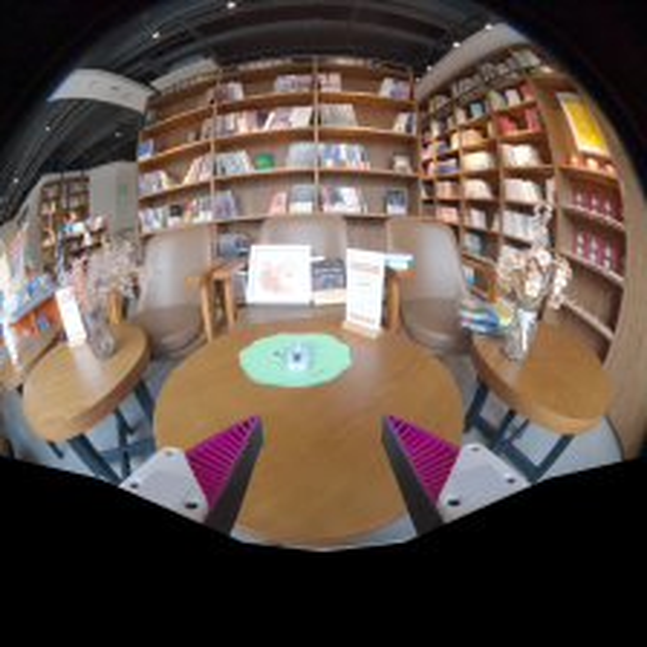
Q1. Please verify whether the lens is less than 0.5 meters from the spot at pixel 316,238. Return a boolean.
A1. false

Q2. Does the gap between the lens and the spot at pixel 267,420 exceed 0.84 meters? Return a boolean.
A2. false

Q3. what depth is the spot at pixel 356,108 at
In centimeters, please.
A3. 172

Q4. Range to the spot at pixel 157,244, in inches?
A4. 45

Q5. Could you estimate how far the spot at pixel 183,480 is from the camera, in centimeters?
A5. 7

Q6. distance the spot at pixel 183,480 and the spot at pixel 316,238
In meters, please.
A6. 1.26

